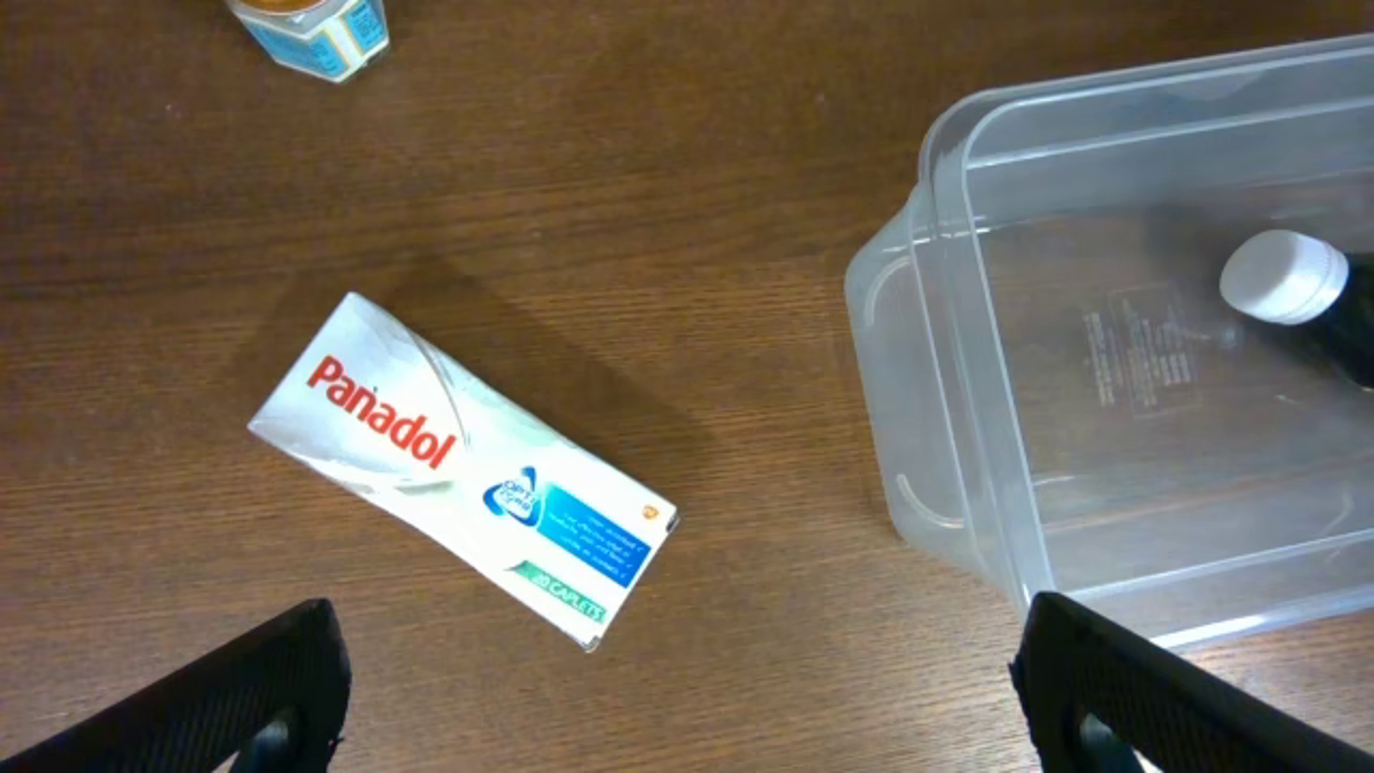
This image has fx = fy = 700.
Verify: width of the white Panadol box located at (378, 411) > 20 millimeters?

yes

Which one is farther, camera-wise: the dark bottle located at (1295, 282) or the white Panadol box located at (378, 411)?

dark bottle

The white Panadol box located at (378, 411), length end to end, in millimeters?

119

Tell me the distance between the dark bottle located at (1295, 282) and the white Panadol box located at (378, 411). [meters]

0.304

